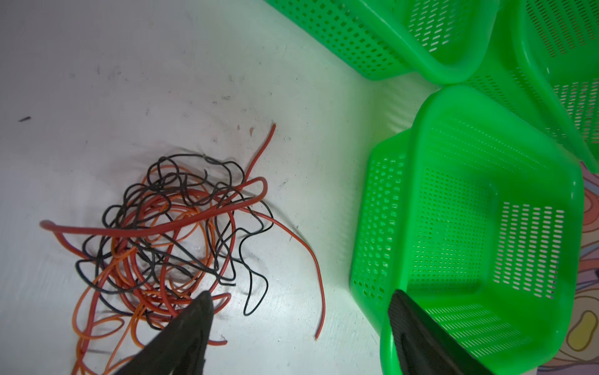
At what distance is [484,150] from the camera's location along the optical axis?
280 millimetres

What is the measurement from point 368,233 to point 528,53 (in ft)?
0.85

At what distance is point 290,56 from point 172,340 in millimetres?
231

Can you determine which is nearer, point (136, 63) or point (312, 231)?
point (136, 63)

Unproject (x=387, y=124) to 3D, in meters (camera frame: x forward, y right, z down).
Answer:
(0.278, 0.114, -0.074)

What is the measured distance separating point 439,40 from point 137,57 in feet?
0.94

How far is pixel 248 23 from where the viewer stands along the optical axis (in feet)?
0.66

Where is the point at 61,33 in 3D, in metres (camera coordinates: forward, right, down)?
(0.149, -0.171, -0.100)

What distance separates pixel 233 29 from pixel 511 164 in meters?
0.41

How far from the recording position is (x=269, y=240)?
0.22 metres

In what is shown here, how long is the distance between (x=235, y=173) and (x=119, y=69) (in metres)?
0.12

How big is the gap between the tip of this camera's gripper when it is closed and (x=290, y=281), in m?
0.14

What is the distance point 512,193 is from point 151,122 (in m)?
0.54

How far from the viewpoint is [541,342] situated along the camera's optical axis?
0.29 m

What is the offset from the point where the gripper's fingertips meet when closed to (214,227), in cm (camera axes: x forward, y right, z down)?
(10.0, -7.9, -1.3)

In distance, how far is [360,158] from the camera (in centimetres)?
26.2

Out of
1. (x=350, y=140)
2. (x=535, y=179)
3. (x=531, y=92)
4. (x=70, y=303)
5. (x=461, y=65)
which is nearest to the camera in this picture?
(x=70, y=303)

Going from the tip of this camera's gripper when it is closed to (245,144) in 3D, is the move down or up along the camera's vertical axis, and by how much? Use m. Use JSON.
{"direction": "up", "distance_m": 0.087}

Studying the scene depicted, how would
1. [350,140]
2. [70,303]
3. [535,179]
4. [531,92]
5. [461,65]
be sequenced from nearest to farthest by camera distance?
[70,303] < [461,65] < [350,140] < [531,92] < [535,179]

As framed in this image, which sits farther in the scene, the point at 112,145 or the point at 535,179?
the point at 535,179

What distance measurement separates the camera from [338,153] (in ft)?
0.81

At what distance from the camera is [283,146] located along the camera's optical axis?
220mm

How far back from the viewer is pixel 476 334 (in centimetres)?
26.8

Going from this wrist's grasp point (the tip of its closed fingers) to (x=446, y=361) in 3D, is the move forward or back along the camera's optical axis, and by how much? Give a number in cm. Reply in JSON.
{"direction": "back", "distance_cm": 3.7}

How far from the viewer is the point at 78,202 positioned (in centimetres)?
15.6

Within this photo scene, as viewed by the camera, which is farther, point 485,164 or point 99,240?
point 485,164

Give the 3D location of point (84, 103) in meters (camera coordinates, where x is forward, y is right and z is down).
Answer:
(0.155, -0.162, -0.055)
